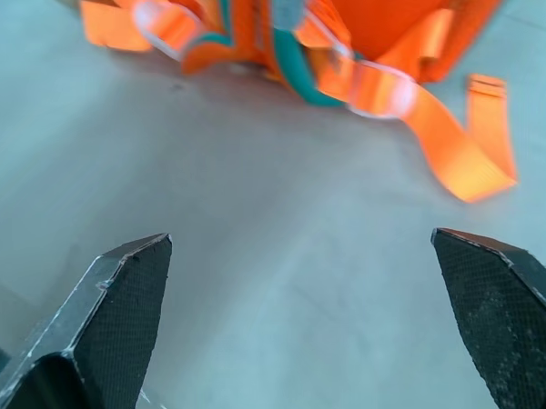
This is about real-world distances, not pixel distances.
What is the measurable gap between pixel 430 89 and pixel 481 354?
0.641 feet

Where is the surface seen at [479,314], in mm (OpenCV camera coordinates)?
(46, 25, 80)

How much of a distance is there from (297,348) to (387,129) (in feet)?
0.455

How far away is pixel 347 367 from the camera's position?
0.152 meters

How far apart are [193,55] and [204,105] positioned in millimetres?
33

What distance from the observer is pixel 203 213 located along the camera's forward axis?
0.613 feet

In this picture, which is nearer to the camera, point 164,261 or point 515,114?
point 164,261

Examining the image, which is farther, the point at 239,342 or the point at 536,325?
the point at 239,342

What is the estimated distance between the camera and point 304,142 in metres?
0.214

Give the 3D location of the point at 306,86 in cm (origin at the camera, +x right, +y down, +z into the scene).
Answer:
(2.0, -6.9, 21.1)

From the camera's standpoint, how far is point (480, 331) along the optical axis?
79mm

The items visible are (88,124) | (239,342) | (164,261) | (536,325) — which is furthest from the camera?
(88,124)

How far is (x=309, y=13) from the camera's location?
0.599ft

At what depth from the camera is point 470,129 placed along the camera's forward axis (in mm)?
215

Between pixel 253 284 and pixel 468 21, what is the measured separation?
184 mm

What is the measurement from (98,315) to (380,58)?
22.4 cm

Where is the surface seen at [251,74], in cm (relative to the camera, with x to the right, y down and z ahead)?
(-1.4, -8.7, 23.8)

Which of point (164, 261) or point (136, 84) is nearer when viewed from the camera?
point (164, 261)

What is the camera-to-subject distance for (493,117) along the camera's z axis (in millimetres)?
220

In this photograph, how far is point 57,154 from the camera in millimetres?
205

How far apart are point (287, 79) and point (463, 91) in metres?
0.117

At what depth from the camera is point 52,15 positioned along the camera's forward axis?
26.5 centimetres

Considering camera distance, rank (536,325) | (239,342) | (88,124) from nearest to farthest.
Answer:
(536,325) < (239,342) < (88,124)
